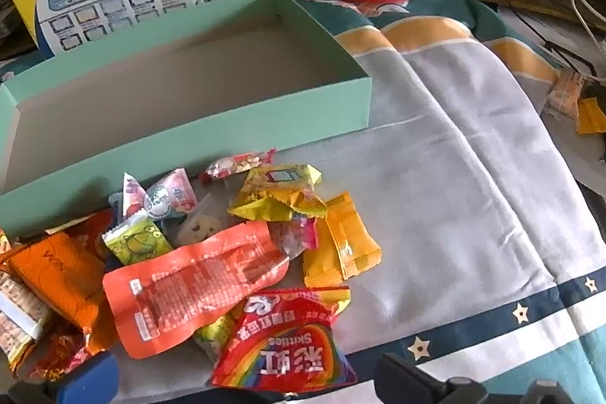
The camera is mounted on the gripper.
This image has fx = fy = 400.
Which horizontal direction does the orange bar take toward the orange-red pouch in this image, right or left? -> Right
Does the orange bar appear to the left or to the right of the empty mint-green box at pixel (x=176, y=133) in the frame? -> Left
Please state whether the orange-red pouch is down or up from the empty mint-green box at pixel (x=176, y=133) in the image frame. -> Down
